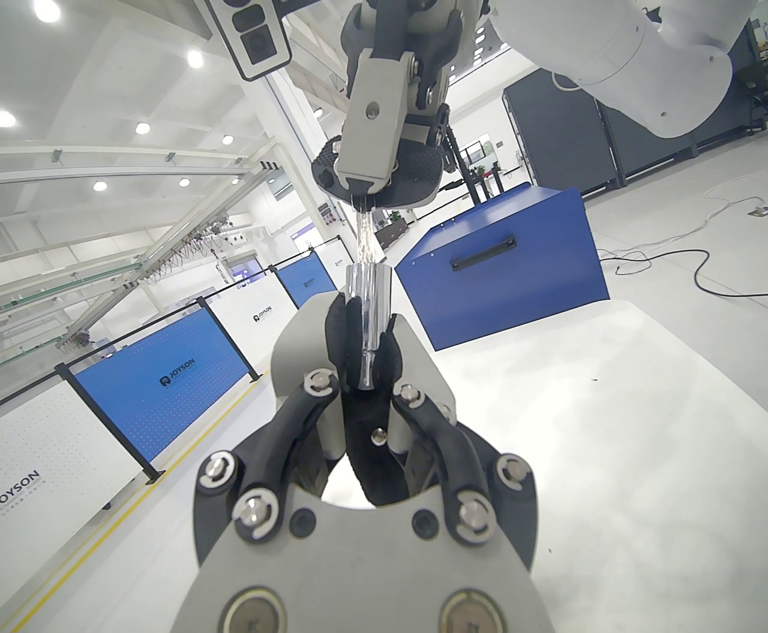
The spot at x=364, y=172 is 334 millimeters above the table.
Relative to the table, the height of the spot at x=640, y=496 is 0 millimeters.
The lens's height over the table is 311 millimeters.
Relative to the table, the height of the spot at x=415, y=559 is 255 millimeters.
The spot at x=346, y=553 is 262 millimeters above the table.
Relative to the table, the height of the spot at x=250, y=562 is 270 millimeters.
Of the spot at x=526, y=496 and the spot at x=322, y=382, the spot at x=322, y=382 is higher.
